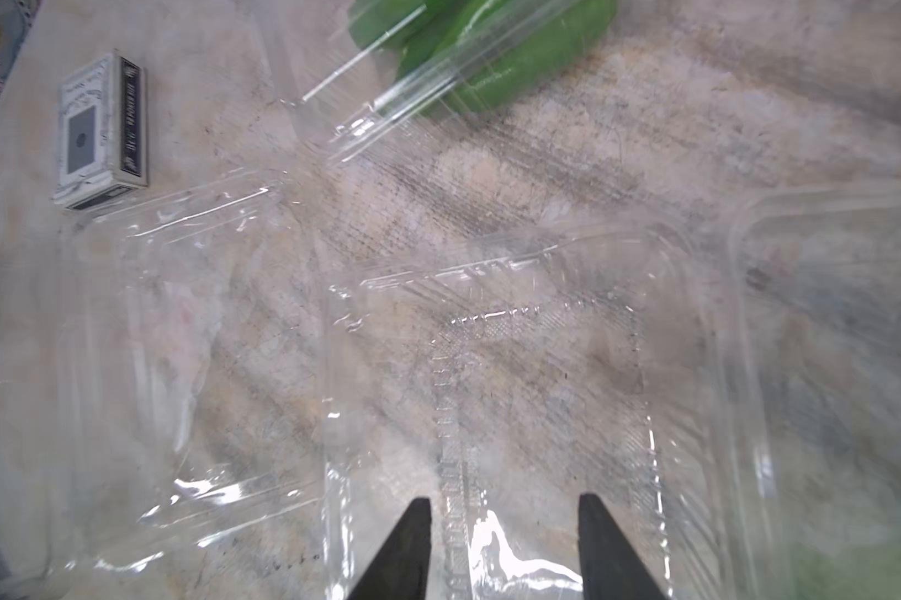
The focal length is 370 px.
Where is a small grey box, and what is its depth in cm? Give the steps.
Position in the image: (101, 128)
Endpoints: (100, 197), (103, 55)
Size in the image = √((103 - 100)² + (197 - 55)²) = 142 px
Real size ≈ 9.8 cm
Depth = focal length × real size / size in the image = 370 × 9.8 / 142 = 25.5 cm
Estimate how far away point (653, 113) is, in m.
0.17
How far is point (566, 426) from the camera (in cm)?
16.6
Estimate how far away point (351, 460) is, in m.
0.19
